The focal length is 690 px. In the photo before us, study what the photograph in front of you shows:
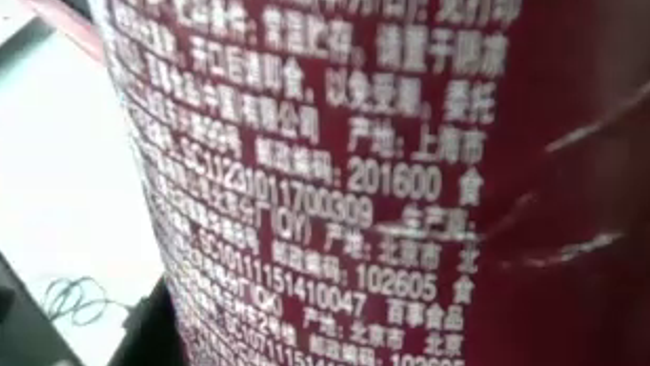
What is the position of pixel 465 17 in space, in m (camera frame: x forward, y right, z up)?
(0.042, 0.009, 0.010)

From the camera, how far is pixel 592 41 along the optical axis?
43mm

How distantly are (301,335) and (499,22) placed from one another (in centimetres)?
3.1

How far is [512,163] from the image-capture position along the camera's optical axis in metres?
0.05

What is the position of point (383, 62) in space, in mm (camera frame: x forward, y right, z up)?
(44, 4, 8)

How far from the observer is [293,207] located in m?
0.05

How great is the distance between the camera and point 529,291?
0.05 meters

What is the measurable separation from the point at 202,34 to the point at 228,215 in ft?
0.05

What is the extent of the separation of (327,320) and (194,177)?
1.6 cm

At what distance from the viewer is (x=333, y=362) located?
0.195 feet

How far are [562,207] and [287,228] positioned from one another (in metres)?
0.02

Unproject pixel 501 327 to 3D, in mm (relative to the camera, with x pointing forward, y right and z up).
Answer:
(55, 14, -12)

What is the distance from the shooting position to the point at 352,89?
4.6cm

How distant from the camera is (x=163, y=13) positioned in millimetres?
49

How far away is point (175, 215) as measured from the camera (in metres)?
0.06

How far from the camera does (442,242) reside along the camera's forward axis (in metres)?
0.05
